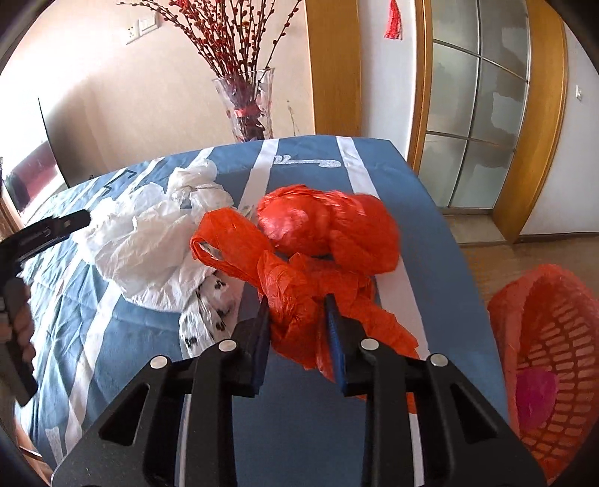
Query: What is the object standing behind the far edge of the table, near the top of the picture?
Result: A glass vase with red-budded branches
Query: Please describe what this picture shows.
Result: A black gripper reaches over a cloth-covered table holding crumpled plastic bags, with a vase behind it and a basket beside it in a room.
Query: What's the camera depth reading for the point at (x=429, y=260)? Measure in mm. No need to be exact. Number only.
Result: 178
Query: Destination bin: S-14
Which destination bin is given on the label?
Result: The destination bin is S-14.
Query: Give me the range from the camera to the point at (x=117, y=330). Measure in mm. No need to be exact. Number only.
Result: 144
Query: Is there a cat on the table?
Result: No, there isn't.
